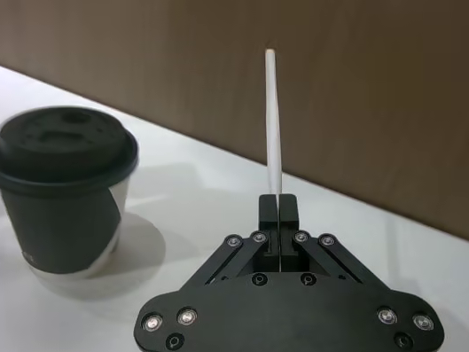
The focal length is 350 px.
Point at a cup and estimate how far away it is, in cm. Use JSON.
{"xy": [60, 163], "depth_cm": 20.2}
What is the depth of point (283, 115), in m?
0.405
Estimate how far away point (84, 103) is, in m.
0.499
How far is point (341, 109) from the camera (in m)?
0.378
